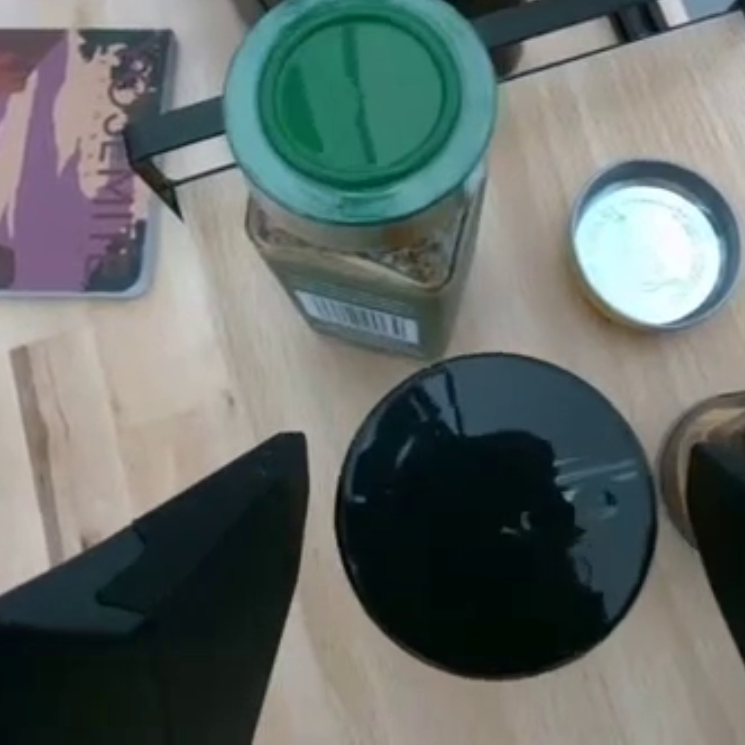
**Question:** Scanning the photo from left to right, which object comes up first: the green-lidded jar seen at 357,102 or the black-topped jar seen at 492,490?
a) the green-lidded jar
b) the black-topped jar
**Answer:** a

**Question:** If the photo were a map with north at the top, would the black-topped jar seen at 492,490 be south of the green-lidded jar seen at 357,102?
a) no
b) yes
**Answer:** b

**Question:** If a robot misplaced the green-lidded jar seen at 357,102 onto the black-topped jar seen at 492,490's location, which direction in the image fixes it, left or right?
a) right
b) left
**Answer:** b

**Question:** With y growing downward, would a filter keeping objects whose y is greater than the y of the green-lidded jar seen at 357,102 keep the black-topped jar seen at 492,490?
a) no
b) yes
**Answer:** b

